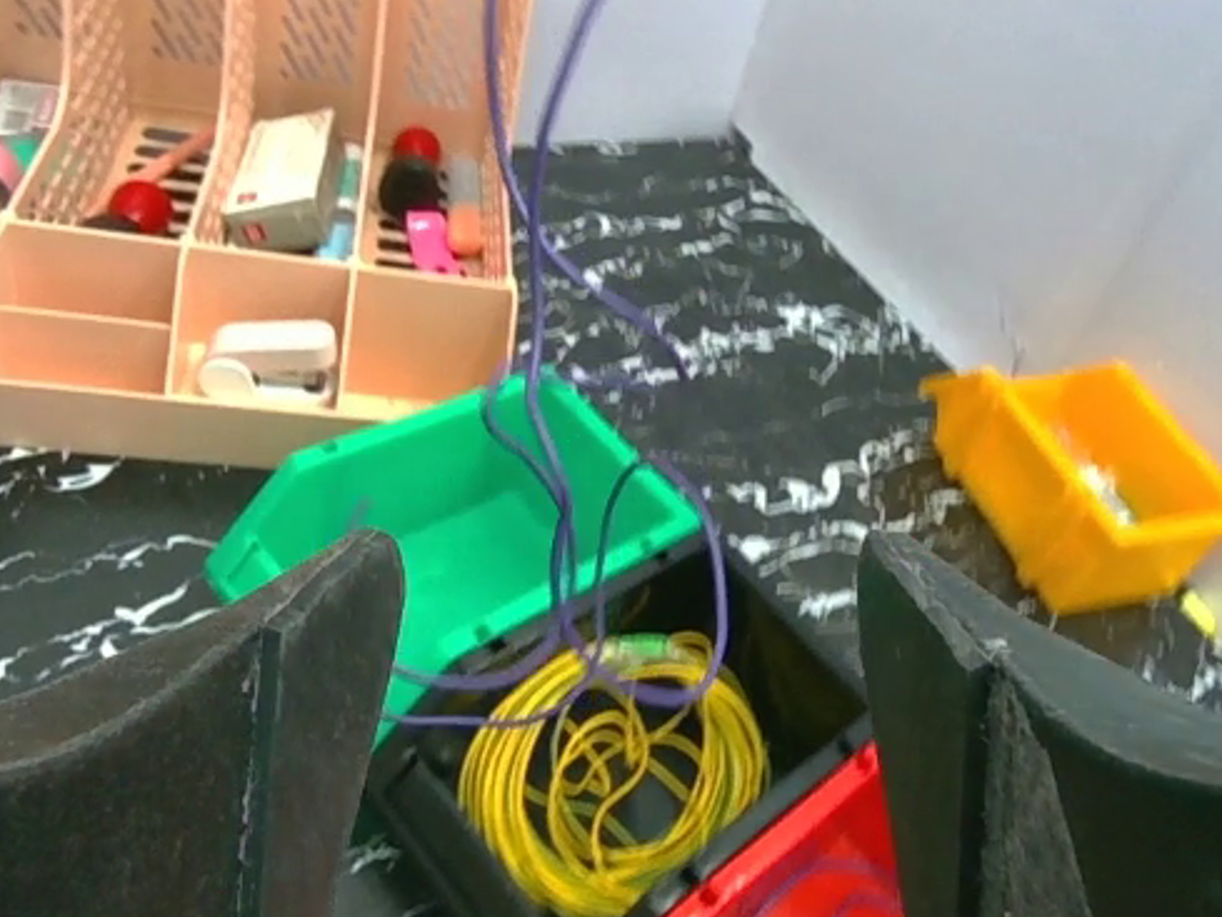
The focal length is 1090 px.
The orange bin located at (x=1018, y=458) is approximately 17 centimetres in width.
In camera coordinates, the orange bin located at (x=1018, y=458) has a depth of 64 centimetres.
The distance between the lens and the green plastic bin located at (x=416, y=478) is 51 centimetres.
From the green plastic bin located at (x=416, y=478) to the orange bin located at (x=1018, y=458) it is 35 centimetres.
